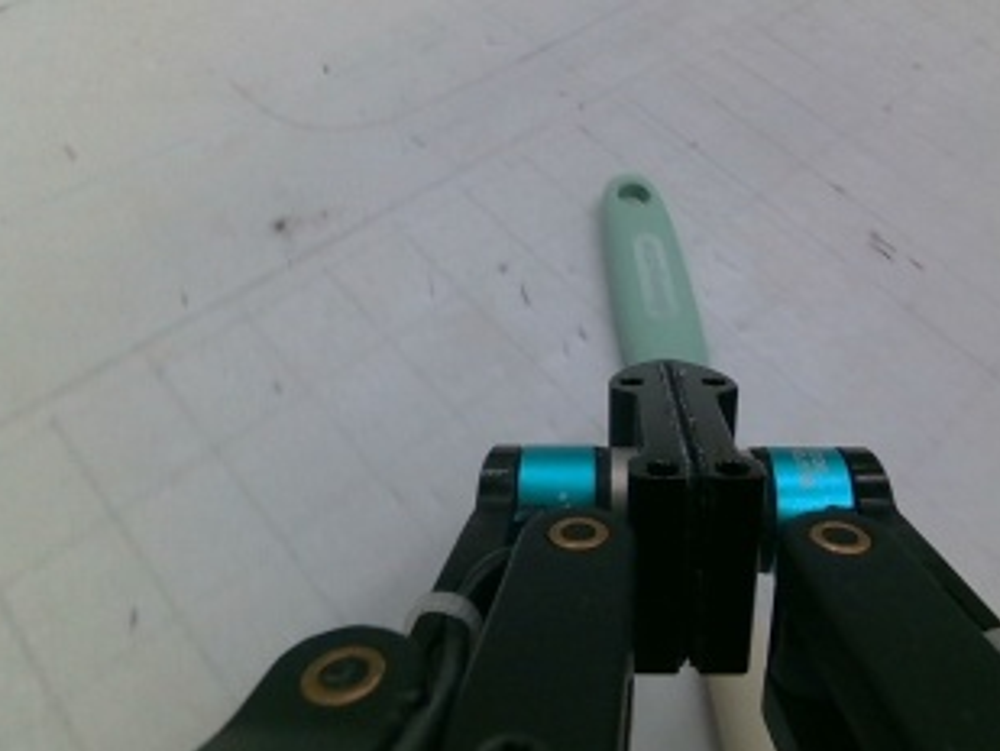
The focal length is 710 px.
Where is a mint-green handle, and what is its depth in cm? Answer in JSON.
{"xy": [658, 322], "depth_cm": 15.6}
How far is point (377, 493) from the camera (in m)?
0.13
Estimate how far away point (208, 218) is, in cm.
16.4
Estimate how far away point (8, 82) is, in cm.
18.0
